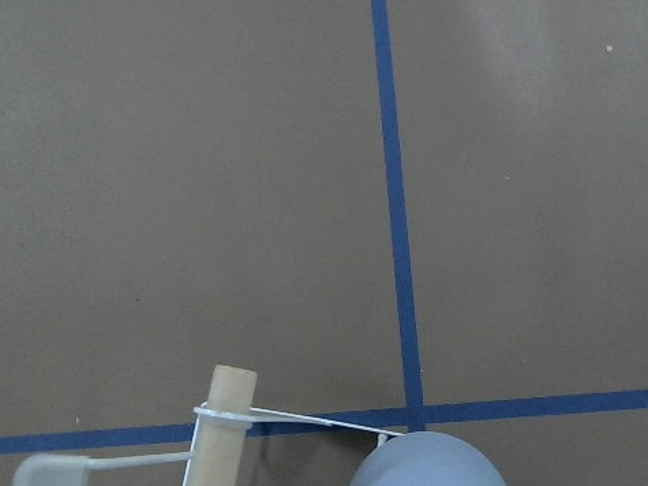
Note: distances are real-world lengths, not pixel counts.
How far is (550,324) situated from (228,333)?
18.8 centimetres

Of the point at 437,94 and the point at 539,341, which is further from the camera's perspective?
the point at 437,94

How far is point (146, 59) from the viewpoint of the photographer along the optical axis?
1.455 feet

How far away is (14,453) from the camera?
0.38 m

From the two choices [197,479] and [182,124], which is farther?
[182,124]

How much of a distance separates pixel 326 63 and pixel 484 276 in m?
0.17

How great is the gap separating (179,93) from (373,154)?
13.8cm

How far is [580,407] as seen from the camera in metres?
0.34

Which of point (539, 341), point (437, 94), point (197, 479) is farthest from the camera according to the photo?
point (437, 94)

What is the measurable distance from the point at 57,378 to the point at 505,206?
290 mm

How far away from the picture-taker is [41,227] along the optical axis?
42.2 cm

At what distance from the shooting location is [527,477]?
0.33 meters

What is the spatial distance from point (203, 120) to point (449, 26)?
170 mm

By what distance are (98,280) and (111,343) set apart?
4.1 centimetres

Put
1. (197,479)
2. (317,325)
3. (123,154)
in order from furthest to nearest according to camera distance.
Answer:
(123,154), (317,325), (197,479)

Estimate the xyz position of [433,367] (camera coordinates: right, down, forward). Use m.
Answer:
(0.062, 0.071, 0.356)

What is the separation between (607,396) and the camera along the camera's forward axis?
33.5 centimetres

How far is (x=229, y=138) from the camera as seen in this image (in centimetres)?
41.7

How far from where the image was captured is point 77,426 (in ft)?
1.25

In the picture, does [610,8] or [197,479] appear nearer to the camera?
[197,479]

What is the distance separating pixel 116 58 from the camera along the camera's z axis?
44.8cm

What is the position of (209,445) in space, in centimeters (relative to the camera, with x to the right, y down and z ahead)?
(-3.5, 6.3, 19.5)

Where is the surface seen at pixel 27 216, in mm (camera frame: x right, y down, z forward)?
(-192, -17, 426)
